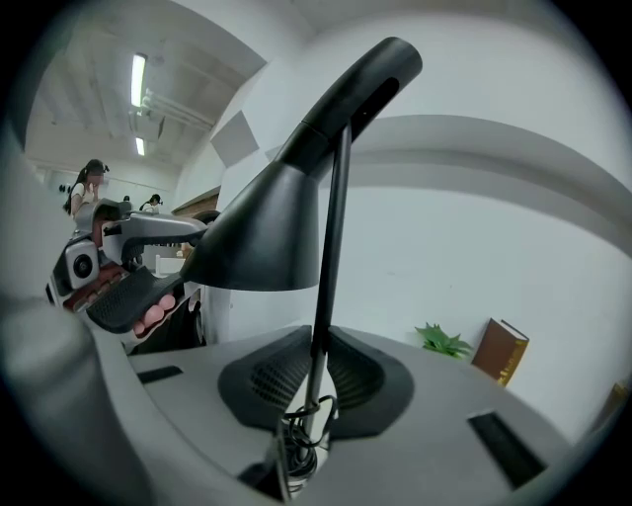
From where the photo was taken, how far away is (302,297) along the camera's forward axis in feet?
1.972

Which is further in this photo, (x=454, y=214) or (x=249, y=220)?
(x=454, y=214)

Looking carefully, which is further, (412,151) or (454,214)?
(412,151)

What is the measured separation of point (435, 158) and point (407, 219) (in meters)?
0.242

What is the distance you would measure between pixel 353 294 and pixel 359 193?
1.162 feet

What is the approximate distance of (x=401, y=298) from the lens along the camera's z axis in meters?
0.404

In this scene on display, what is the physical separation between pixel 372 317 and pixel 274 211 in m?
0.463

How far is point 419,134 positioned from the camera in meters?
0.330

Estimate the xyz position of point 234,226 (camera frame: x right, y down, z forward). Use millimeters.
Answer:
(-58, -17, 95)

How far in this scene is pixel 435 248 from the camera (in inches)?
14.41

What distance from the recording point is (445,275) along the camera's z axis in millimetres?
344

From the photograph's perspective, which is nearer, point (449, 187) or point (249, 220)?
point (249, 220)

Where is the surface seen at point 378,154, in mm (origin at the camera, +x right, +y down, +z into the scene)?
(224, -357, 471)

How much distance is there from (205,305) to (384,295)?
0.976 meters

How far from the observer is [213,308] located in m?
0.693

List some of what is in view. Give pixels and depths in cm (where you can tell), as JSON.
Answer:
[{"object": "thin upright stem", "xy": [331, 248], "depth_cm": 10.0}, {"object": "coiled cable", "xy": [297, 436]}]

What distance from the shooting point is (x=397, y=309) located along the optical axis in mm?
405

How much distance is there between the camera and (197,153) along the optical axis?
6.235 feet
